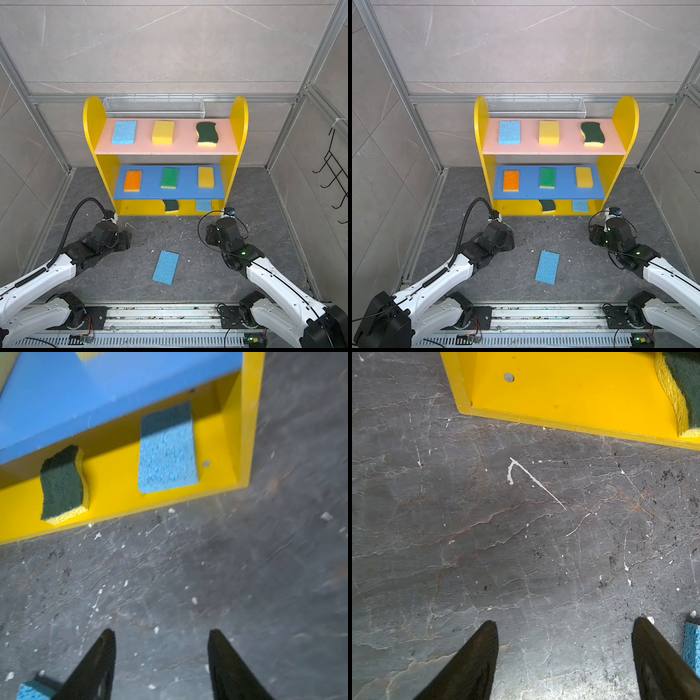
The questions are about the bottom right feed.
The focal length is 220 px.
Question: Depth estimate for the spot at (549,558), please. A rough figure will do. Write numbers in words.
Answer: one hundred ninety-nine millimetres

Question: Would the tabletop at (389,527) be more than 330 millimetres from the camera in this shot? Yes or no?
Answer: no

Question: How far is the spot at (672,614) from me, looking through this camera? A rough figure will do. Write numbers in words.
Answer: one hundred ninety-eight millimetres

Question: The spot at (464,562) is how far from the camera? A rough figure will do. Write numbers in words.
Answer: one hundred ninety-four millimetres

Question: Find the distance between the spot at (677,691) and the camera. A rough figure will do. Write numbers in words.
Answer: fifty-seven millimetres

